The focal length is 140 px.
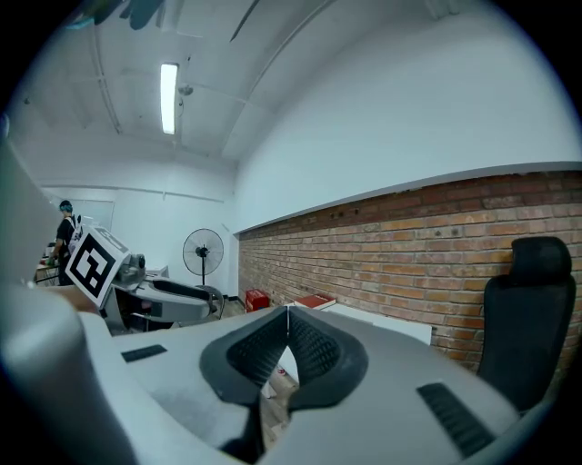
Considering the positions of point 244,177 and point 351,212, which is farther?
point 244,177

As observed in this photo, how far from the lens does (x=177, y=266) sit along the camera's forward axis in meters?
2.074

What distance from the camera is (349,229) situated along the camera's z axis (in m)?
0.846

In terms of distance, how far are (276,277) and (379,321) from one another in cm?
109.4

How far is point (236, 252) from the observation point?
2669 mm

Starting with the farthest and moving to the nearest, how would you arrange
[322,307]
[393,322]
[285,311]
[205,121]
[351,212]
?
1. [205,121]
2. [351,212]
3. [322,307]
4. [393,322]
5. [285,311]

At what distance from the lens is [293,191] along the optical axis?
1.123m

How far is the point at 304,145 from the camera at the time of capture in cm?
104.3

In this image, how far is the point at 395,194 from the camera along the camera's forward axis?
0.626 meters

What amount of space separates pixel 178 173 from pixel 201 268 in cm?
196.7

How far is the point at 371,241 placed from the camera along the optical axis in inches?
28.53

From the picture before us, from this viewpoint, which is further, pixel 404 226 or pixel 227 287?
pixel 227 287

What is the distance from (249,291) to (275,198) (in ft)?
4.110

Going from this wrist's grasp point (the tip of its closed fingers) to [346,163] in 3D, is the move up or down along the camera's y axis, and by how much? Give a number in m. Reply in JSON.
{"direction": "up", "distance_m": 0.476}

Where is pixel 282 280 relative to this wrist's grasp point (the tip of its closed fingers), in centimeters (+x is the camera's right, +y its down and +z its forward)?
(-9.0, 42.1, 127.4)

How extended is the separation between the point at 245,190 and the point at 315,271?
5.822ft

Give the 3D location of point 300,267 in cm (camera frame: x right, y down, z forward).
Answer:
(7.7, 29.0, 118.1)

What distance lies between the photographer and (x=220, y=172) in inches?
104.96

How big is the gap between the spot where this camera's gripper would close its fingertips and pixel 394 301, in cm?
78.0

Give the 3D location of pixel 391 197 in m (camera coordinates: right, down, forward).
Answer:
(0.545, -0.203, 0.642)

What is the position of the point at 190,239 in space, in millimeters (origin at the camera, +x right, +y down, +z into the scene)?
(-1532, 72, 1805)

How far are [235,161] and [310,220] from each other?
109.28 inches

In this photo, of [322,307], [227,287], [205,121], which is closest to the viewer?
[322,307]

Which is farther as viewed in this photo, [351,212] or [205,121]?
[205,121]

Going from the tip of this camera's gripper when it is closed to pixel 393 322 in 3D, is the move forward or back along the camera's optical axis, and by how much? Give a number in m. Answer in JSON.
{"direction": "forward", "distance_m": 0.417}

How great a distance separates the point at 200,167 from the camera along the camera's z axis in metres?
2.417

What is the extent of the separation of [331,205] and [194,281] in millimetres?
2720
